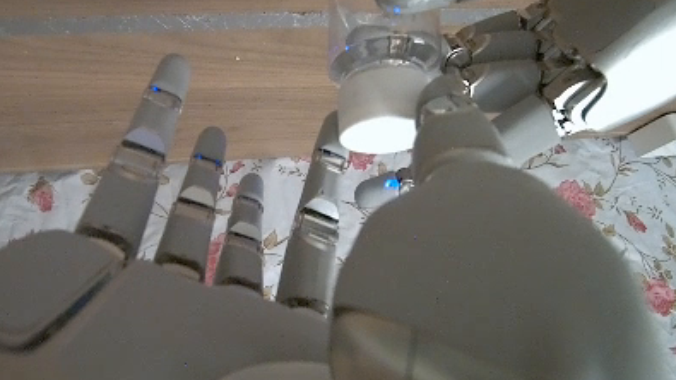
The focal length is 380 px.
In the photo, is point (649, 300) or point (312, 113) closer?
point (312, 113)

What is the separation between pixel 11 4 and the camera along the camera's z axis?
0.265 metres

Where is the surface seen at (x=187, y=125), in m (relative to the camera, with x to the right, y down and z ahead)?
(-0.192, -0.075, 0.458)

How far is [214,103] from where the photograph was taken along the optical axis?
43.2 cm

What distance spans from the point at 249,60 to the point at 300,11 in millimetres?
74

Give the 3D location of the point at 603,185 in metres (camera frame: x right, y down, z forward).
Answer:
(0.459, -0.005, 0.762)

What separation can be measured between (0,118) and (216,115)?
0.775ft

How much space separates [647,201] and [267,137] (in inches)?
27.56

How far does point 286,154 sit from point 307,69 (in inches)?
7.37

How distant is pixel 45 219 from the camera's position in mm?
468

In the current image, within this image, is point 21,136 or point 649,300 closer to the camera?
point 21,136

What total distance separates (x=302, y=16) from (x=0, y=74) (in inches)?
11.45

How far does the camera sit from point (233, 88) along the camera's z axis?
1.371ft

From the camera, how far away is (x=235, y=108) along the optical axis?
0.450 m

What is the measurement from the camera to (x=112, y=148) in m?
0.464

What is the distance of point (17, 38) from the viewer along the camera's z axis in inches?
11.42

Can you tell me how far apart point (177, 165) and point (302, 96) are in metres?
0.222

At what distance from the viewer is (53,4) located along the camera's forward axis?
10.82 inches

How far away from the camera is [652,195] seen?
2.605 feet

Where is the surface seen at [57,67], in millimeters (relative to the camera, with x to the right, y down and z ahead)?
(-269, -109, 328)
